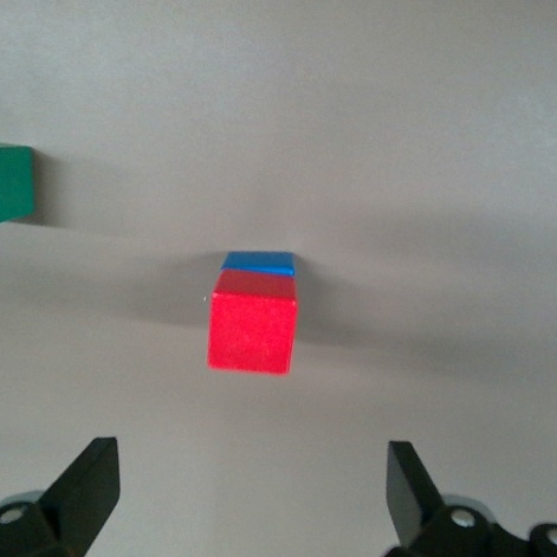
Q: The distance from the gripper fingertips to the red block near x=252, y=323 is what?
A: 0.115m.
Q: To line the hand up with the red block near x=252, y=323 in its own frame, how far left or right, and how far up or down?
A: Left by 0.009m and up by 0.025m.
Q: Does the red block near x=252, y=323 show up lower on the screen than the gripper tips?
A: No.
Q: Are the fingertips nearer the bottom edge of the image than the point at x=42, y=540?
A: No.
